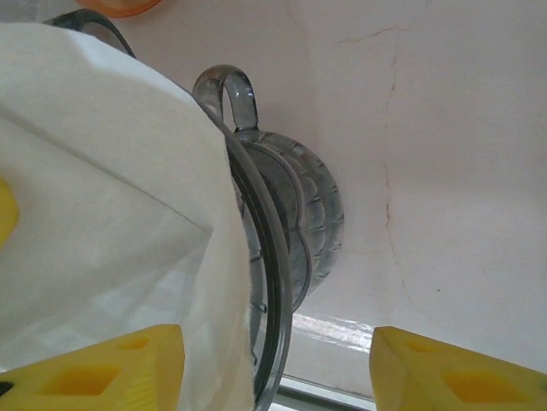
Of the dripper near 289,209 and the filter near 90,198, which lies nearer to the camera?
filter
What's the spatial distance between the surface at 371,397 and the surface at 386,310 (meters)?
0.058
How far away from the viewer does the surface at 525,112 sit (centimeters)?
21.5
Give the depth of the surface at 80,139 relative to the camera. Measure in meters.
0.095
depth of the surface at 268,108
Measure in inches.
9.8
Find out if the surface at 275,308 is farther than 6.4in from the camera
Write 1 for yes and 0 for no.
0
